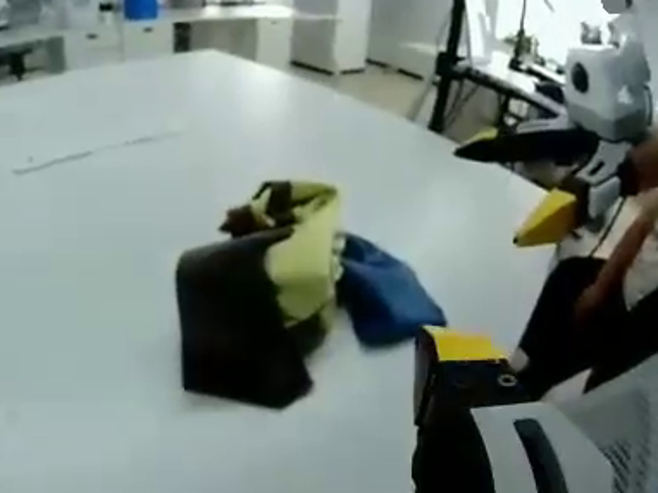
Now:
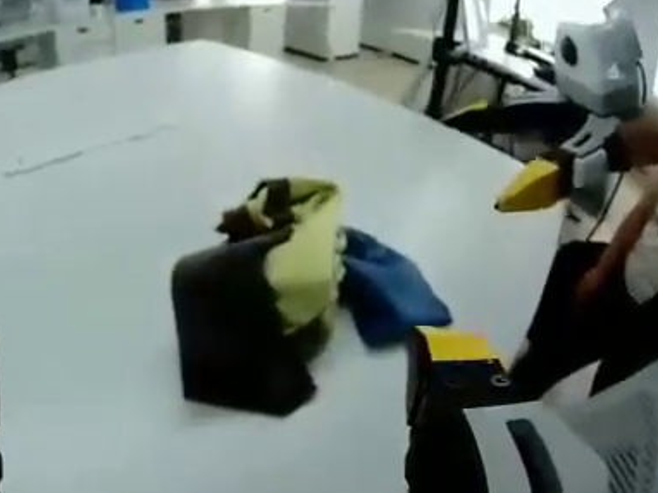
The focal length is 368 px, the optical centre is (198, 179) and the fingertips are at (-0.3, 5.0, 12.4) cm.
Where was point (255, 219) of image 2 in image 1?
[258, 219]
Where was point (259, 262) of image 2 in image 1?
[260, 257]
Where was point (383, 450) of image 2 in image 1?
[377, 446]
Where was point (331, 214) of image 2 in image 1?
[330, 216]
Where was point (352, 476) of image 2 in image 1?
[346, 470]
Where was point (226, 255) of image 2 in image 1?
[229, 250]
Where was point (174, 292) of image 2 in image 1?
[178, 284]
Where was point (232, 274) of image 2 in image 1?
[234, 269]
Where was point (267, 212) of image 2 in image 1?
[270, 213]
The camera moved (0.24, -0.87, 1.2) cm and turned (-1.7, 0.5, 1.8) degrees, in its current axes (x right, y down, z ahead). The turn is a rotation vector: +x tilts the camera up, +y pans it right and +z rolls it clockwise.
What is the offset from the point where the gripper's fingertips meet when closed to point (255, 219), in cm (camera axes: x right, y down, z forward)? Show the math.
Same point in image 1: (258, 219)
Lens distortion: small
Without the rotation = (258, 219) rotated by (1.7, -0.5, -1.8) degrees = (256, 206)
Disparity in y = 206 - 219 = -13 px
Pixels from centre = 206 - 179 = 27 px
Depth = (focal length * move down - pixels from centre * move ahead) / disparity = (368 * (-0.87) - 27 * 1.2) / (-13) = (-320.16 - 32.4) / (-13) = -352.56 / (-13) = 27.1 cm
Right of the camera = (x - centre x) * depth / focal length = (255 - 198) * 27.1 / 368 = 4.2 cm
Down from the camera = (y - centre y) * depth / focal length = (219 - 179) * 27.1 / 368 = 2.9 cm
Offset = (right, down, depth) - fingertips = (4.2, 2.9, 27.1) - (-0.3, 5.0, 12.4) = (4.5, -2.1, 14.7) cm
Would closing now pinch that exact spot? no
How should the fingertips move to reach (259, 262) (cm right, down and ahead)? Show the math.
Same point in image 1: (260, 257)
Lens distortion: small
Without the rotation = (260, 257) rotated by (1.7, -0.5, -1.8) degrees = (259, 244)
Disparity in y = 244 - 262 = -18 px
Pixels from centre = 244 - 179 = 65 px
Depth = (focal length * move down - pixels from centre * move ahead) / disparity = (368 * (-0.87) - 65 * 1.2) / (-18) = (-320.16 - 78) / (-18) = -398.16 / (-18) = 22.1 cm
Right of the camera: about 3.7 cm
Down from the camera: about 5.2 cm
Offset = (right, down, depth) - fingertips = (3.7, 5.2, 22.1) - (-0.3, 5.0, 12.4) = (4.0, 0.2, 9.7) cm
Would closing now pinch that exact spot? no
